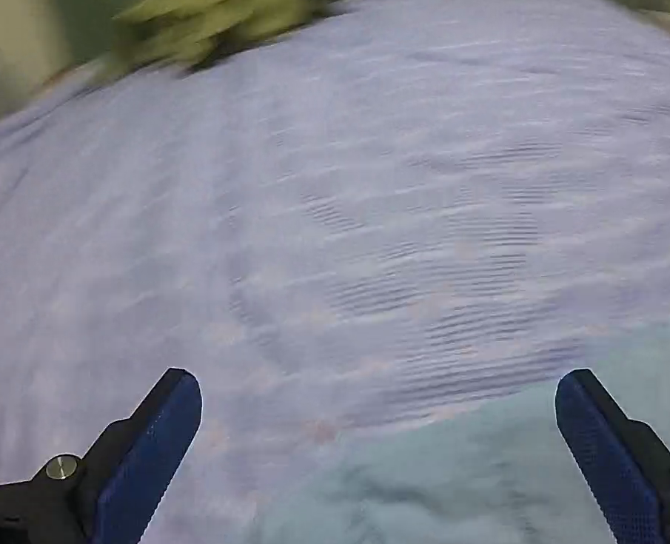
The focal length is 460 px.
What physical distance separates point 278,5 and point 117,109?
435 millimetres

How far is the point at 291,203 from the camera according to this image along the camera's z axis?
0.463m

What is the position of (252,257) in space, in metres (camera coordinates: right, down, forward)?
(-0.077, -0.013, 0.422)

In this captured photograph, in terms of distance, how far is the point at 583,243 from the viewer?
1.162ft

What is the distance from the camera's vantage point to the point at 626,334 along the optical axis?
0.946 ft

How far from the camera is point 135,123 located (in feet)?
2.485

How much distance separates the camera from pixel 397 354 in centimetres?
32.3

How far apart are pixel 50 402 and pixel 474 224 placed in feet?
1.406

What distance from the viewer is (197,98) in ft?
2.463

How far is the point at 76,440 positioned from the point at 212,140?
424 mm

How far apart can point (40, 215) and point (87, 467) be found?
0.690m

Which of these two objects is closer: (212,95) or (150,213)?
(150,213)

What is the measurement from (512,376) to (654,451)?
0.769 ft

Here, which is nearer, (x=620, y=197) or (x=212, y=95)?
(x=620, y=197)

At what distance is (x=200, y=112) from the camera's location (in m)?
0.690

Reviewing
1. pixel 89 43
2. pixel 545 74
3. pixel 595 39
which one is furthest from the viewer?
pixel 89 43

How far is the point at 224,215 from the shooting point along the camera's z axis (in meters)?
0.472

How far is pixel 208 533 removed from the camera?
0.848 feet

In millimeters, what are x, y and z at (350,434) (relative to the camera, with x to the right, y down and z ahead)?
(9, 108, 290)

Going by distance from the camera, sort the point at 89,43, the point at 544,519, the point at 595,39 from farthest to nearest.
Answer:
the point at 89,43 → the point at 595,39 → the point at 544,519

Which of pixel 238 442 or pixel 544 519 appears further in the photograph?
pixel 238 442

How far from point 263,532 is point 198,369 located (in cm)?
14.2

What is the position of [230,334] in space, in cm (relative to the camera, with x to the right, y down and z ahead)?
(-8.6, 5.2, 36.6)
